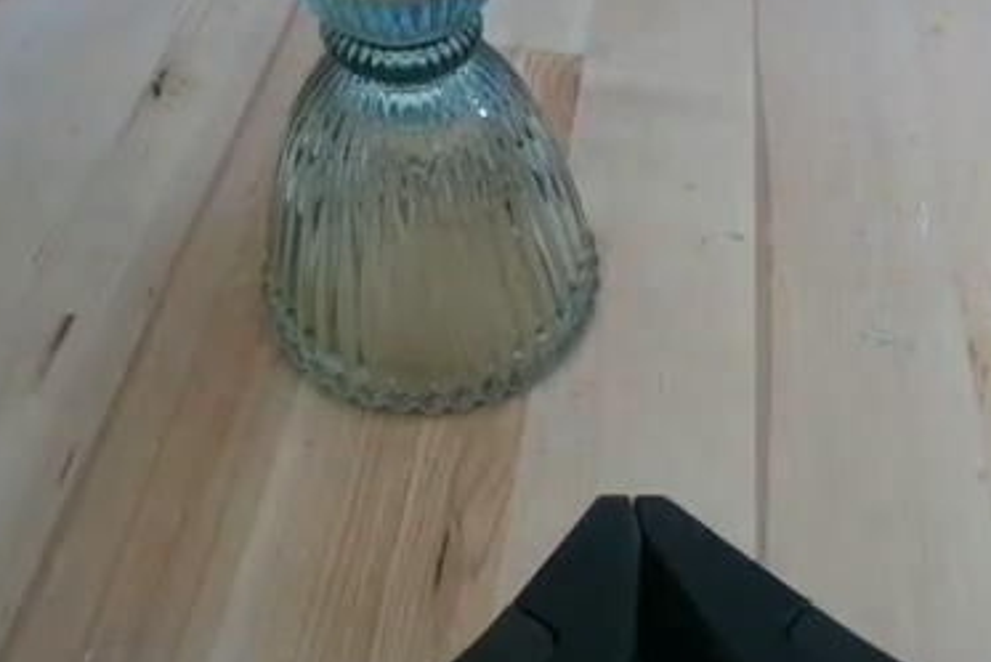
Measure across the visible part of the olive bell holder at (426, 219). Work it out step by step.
True size ≈ 5.7 cm
Opposite edges: (277, 159), (564, 159)
Size in pixels = 564 − 277 = 287 px
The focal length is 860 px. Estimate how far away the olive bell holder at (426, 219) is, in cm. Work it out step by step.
Depth = focal length × true size ÷ size in pixels = 860 × 5.7 ÷ 287 = 17.1 cm
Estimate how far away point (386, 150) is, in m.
0.154
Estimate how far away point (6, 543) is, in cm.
15.3
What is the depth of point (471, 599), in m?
0.151
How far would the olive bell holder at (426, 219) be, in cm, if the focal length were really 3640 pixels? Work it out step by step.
Depth = focal length × true size ÷ size in pixels = 3640 × 5.7 ÷ 287 = 72.3 cm
